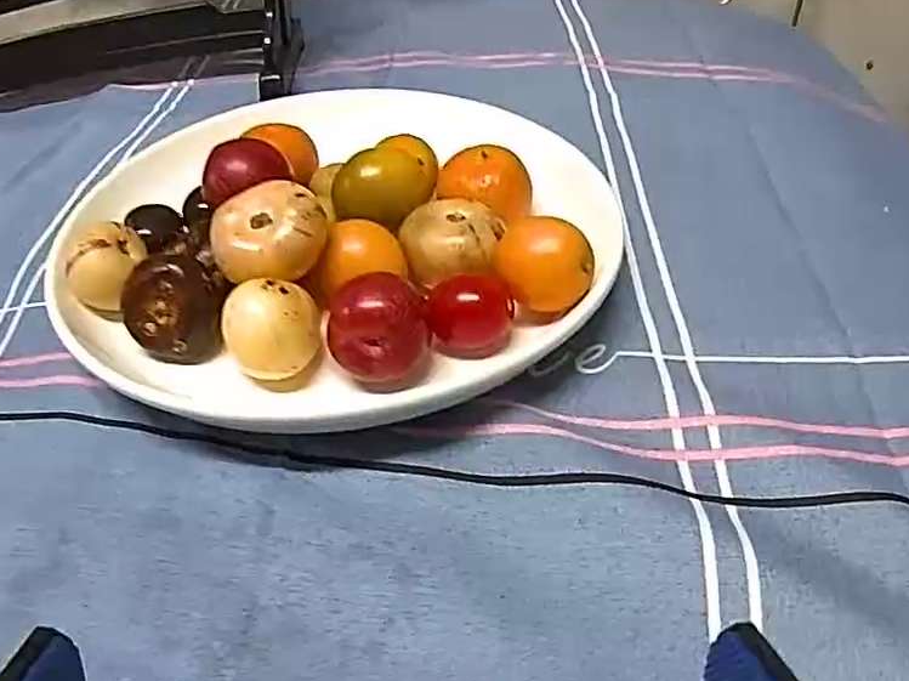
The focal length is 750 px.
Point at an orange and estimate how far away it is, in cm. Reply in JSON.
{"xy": [484, 172], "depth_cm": 32.5}
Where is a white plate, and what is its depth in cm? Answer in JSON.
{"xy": [344, 123], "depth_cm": 39.6}
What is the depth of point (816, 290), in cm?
29.9
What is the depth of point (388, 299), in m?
0.26
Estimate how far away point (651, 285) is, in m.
0.31
